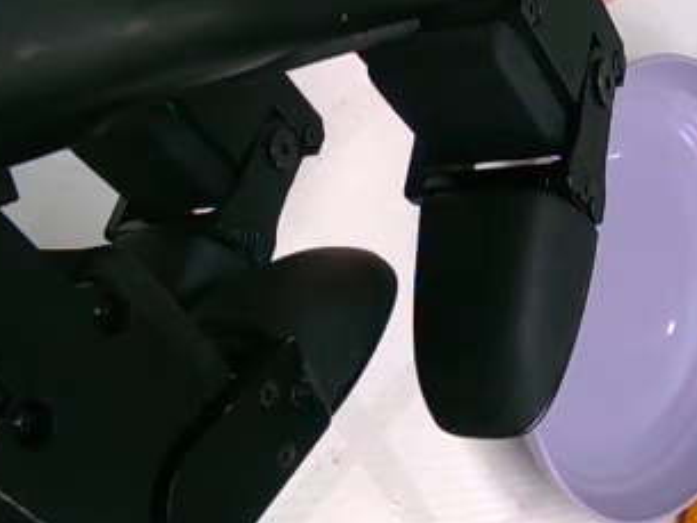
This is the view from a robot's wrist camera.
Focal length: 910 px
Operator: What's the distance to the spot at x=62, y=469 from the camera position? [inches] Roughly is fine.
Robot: 3 in.
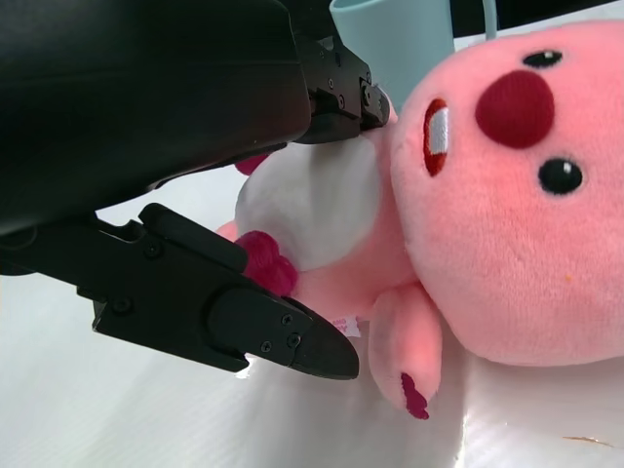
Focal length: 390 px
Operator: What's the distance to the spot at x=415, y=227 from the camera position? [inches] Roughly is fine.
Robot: 4 in.
